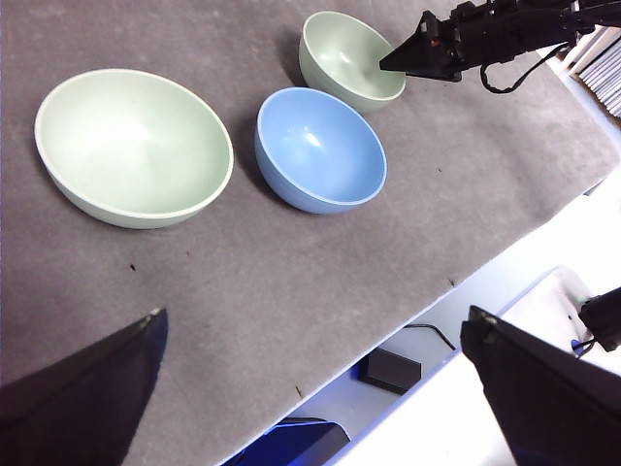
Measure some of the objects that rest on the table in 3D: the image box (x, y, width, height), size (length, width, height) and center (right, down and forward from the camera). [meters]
1. light green bowl: [35, 69, 198, 159]; [0.136, 0.134, 0.058]; [-0.137, -0.058, 0.354] m
2. blue bowl: [255, 87, 131, 127]; [0.143, 0.133, 0.057]; [0.004, -0.075, 0.444] m

